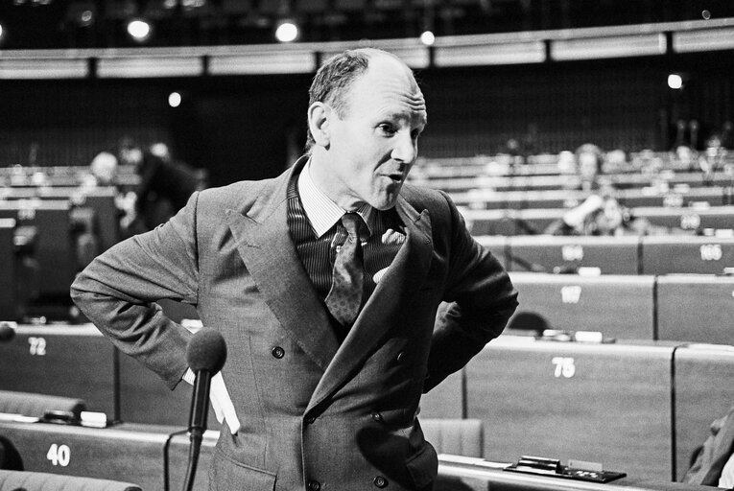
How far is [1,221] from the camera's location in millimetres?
6648

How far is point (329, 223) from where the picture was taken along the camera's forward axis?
4.82 feet

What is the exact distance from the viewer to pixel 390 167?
1.38m

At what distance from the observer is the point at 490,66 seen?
14.1 metres

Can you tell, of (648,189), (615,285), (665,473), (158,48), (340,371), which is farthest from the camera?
(158,48)

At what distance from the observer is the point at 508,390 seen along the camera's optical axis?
3248 mm

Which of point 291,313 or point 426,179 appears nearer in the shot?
point 291,313

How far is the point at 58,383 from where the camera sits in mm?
3857

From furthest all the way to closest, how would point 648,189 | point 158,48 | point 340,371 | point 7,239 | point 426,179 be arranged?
1. point 158,48
2. point 426,179
3. point 648,189
4. point 7,239
5. point 340,371

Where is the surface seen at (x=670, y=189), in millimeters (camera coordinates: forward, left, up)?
(9266, -3110, 576)

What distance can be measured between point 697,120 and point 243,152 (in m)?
8.05

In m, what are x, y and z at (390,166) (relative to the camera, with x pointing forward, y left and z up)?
(1.38, -0.04, 0.12)

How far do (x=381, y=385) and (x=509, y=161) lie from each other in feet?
39.6

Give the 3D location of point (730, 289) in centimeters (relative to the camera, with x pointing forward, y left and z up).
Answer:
(391, -158, -19)

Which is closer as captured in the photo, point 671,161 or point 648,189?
point 648,189

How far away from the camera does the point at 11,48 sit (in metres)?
15.2

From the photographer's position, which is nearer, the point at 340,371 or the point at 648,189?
the point at 340,371

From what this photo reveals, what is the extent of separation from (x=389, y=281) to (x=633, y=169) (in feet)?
35.5

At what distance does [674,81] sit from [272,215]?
14.6m

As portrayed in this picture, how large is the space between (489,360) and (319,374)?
6.31ft

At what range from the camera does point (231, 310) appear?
4.78 feet

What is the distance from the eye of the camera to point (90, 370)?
3.79 metres

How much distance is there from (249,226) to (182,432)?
3.45 ft
